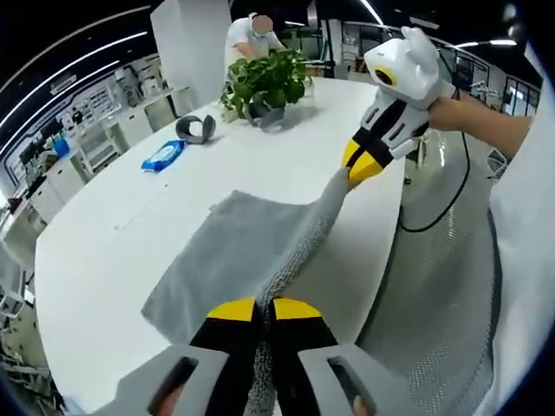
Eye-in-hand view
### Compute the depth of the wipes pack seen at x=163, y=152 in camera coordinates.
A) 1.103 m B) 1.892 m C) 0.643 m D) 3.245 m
C) 0.643 m

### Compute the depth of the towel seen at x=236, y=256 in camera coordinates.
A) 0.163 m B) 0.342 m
B) 0.342 m

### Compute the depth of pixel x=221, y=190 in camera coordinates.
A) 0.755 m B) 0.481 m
B) 0.481 m

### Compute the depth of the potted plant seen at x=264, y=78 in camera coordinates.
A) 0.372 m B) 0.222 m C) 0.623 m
C) 0.623 m

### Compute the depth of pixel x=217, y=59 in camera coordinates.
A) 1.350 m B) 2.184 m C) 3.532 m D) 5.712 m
B) 2.184 m

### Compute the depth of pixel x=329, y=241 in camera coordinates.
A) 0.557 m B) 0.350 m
B) 0.350 m

